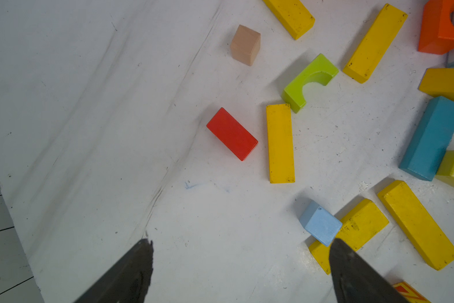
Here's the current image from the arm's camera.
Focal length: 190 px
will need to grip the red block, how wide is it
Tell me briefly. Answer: Best guess: 2.9 centimeters.
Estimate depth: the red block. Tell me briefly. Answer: It's about 22.9 centimeters away.
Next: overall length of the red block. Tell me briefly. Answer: Around 5.8 centimeters long.
